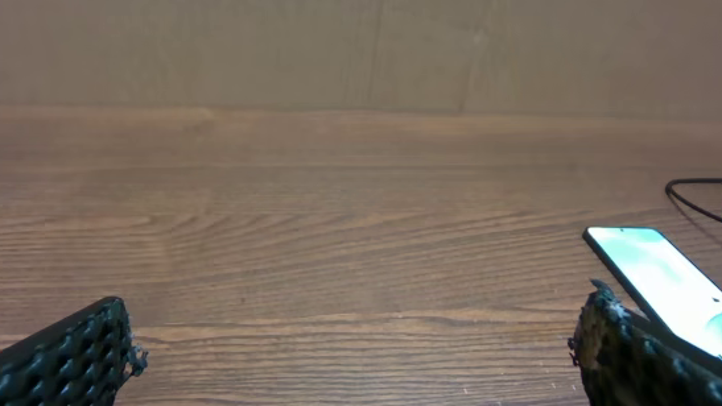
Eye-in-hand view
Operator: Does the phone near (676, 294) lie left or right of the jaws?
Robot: Easy: right.
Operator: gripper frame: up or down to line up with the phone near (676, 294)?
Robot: Move the gripper down.
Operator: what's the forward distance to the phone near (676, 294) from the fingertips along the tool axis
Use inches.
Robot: Roughly 7.5 in.
